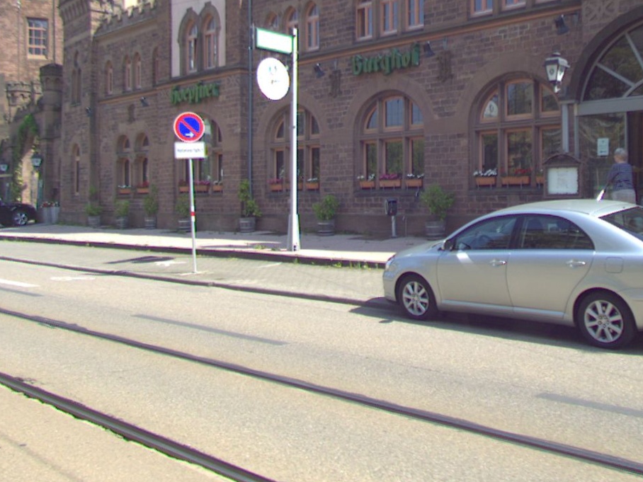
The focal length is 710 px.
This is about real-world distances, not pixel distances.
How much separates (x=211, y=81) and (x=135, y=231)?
750cm

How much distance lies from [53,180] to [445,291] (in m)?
30.6

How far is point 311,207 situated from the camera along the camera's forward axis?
20.2 m

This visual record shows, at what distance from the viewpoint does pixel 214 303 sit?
37.1ft

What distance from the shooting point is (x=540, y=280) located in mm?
7679

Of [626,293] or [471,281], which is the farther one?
[471,281]

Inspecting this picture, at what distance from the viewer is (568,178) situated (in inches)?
485

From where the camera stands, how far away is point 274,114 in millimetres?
22370

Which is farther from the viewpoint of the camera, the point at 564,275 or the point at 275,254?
the point at 275,254

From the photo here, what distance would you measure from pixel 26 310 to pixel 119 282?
4.61 metres

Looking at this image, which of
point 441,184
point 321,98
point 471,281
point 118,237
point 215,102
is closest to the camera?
point 471,281

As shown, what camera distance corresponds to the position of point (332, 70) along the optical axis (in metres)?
20.3

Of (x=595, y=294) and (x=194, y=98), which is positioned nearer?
(x=595, y=294)

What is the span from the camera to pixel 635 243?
6.99m

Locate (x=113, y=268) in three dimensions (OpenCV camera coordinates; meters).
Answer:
(-4.95, 0.61, 17.87)

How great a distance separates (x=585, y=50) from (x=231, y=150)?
13699 millimetres

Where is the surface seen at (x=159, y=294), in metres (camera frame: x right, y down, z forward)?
(-2.76, 0.88, 12.73)

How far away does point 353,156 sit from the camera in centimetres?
1997

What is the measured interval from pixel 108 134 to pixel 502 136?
19013 millimetres

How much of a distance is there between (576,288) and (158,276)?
9.99 meters

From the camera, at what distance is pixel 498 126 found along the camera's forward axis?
16.4 metres

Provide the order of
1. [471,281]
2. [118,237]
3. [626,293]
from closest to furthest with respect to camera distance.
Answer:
[626,293], [471,281], [118,237]

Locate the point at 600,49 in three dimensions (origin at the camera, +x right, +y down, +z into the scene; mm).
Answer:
(4937, -3296, 11872)
